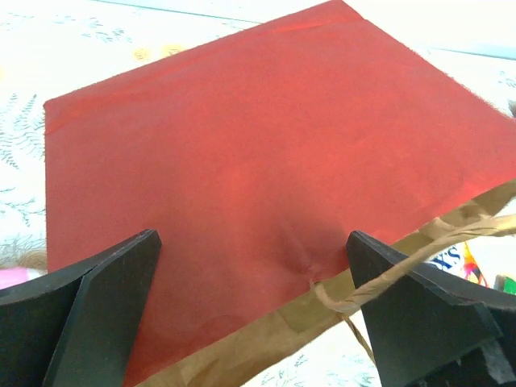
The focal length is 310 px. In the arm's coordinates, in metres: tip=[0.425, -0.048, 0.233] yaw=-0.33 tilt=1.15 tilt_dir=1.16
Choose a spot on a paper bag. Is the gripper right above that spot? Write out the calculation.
Paper bag: pixel (300, 131)
Spot straight below the gripper: (249, 239)
Gap right in the image: about 0.033 m
Gap up in the image: about 0.070 m
Image right, in the arm's axes = (cos(yaw), sin(yaw)) = (cos(-0.33), sin(-0.33)) = (0.946, -0.324)
Image up, in the arm's axes = (-sin(yaw), cos(yaw)) = (0.324, 0.946)
Move = gap right * image right + gap up * image up = 0.033 * (0.946, -0.324) + 0.070 * (0.324, 0.946) = (0.054, 0.056) m
Goal = tip + move = (0.425, -0.048) + (0.054, 0.056) = (0.479, 0.008) m
Distance to move = sqrt(0.054^2 + 0.056^2) = 0.078 m
Lined up (within 0.02 m)? 0.078 >= 0.02, so no
